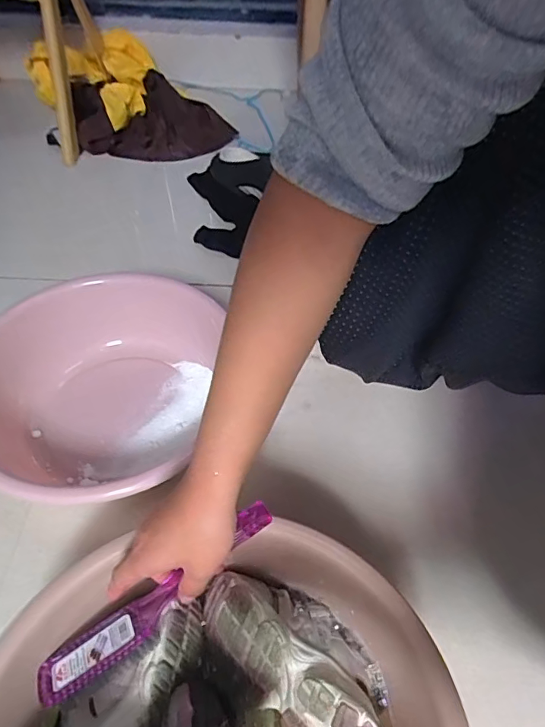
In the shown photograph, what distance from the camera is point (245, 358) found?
320mm

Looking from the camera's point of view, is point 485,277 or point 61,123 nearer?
point 485,277

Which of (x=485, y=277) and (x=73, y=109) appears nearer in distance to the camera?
(x=485, y=277)

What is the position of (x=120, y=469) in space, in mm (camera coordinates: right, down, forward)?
(-192, 137, 596)

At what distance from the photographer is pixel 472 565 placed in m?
0.515

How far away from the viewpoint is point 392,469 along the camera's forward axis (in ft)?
1.984

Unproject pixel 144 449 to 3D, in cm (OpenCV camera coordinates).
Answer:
(-16.7, 11.6, 61.7)

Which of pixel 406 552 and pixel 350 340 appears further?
pixel 406 552

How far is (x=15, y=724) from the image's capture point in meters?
0.364

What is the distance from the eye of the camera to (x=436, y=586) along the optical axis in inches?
19.75

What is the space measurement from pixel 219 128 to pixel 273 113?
0.189m

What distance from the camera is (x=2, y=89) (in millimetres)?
1364

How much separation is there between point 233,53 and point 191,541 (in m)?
1.335

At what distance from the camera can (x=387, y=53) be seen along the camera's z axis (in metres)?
0.241

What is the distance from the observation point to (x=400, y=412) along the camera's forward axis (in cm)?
64.3

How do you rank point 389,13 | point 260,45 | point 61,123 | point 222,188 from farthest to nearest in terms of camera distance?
point 260,45, point 61,123, point 222,188, point 389,13

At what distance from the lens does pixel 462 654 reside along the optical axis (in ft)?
1.499

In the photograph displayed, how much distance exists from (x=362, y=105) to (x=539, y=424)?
493 mm

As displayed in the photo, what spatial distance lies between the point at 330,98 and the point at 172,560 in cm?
30.7

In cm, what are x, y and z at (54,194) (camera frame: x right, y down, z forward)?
(-49.4, -37.7, 115.1)

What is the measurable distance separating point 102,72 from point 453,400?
1198 mm

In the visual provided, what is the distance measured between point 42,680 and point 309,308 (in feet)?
1.212

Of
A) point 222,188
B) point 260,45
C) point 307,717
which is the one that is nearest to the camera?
point 307,717
